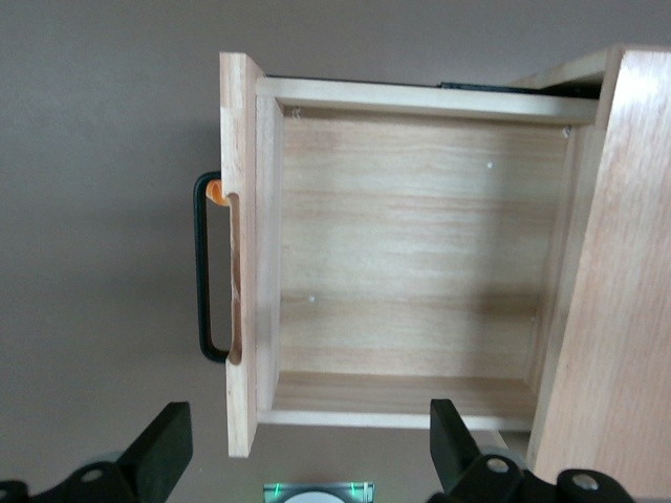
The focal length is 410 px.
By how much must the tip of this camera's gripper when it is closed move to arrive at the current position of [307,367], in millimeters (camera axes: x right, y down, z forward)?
(-20, 63, 265)

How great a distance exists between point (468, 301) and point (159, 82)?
485 mm

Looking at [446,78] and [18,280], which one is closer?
[446,78]

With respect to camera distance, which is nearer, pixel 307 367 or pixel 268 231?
pixel 268 231

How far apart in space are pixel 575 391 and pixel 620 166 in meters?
0.17

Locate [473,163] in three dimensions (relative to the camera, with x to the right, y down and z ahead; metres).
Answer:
(0.124, -0.086, 0.373)

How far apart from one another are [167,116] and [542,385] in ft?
1.80

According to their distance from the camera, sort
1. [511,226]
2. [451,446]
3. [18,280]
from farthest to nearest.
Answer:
[18,280], [511,226], [451,446]

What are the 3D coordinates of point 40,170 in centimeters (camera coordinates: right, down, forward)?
(-42.1, -12.3, 57.1)

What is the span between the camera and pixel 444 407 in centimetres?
13.8

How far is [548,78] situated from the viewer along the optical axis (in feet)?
1.07

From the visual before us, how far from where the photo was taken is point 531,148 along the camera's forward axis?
37.0 cm

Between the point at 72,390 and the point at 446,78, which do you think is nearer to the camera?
the point at 446,78

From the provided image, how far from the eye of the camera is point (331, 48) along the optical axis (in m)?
0.54

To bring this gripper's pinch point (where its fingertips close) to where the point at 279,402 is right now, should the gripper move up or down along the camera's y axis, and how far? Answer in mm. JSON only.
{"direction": "down", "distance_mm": 83}

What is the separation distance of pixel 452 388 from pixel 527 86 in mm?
297

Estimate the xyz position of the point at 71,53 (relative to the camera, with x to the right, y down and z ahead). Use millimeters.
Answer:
(-352, -268, 533)

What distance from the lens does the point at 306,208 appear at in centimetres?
38.3

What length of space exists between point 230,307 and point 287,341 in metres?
0.24

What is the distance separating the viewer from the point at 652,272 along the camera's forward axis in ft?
0.93

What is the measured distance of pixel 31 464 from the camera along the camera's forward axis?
2.296 feet

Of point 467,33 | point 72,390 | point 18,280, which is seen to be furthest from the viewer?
point 72,390

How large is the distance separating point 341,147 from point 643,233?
24.0 centimetres

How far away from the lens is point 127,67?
0.54 metres

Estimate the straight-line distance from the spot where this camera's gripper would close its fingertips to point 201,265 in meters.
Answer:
0.21

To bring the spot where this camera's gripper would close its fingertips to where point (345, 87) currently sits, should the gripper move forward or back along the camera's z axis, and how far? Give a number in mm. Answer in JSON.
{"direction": "forward", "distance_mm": 134}

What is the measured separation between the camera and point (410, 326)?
418mm
